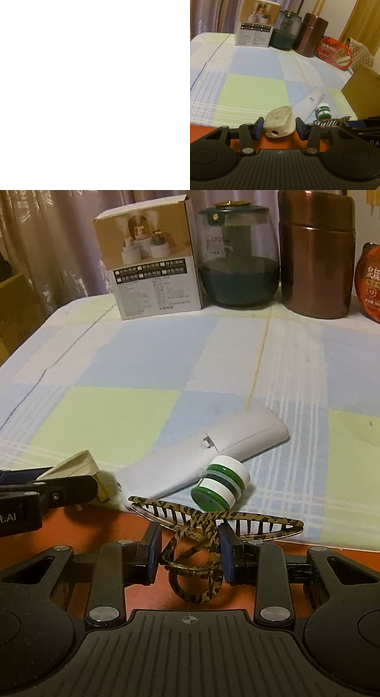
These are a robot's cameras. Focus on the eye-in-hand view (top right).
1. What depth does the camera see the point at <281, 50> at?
approx. 16.5 inches
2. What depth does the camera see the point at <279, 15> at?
approx. 12.8 inches
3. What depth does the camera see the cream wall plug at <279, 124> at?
approx. 5.1 inches
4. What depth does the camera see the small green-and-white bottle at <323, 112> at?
approx. 8.5 inches
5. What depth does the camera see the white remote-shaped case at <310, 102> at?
approx. 9.5 inches
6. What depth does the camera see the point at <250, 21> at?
approx. 11.5 inches
